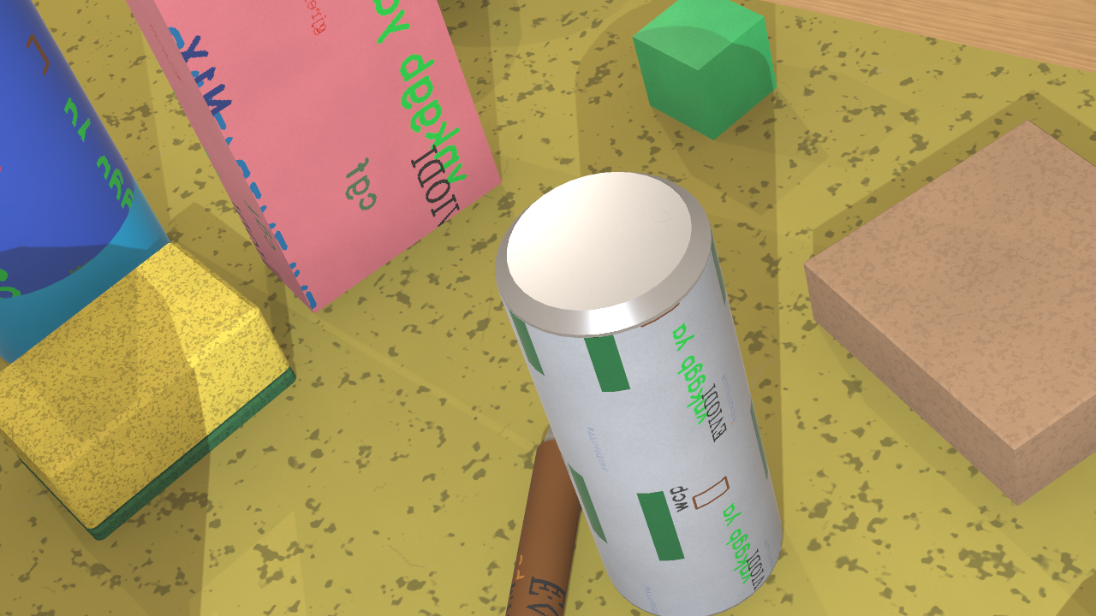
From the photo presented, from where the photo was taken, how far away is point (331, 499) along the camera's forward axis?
1.794 ft

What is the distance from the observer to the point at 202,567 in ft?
1.77

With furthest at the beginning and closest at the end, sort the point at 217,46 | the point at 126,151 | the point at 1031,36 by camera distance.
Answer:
the point at 1031,36 > the point at 126,151 > the point at 217,46

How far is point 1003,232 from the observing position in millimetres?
516

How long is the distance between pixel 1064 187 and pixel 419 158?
0.710 feet

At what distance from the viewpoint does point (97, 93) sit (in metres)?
0.72

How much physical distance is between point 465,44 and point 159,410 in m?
0.22

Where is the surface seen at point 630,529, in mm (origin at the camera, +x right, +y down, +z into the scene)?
(22, 59, 452)

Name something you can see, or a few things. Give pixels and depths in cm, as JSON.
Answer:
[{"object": "can", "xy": [645, 387], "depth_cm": 40.6}, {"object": "block", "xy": [705, 63], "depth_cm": 59.2}]

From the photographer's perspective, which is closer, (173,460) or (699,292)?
(699,292)

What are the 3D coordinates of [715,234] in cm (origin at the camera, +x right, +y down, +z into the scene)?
(5.7, -2.5, 58.4)

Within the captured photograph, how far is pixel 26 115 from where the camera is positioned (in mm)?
549

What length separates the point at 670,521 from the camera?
1.463 ft

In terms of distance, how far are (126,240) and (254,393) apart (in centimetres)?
7.8

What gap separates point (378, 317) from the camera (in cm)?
59.6

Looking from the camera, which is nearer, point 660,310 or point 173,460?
point 660,310

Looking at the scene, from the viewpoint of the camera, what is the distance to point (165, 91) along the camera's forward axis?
0.71m

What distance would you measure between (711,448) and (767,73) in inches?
8.88
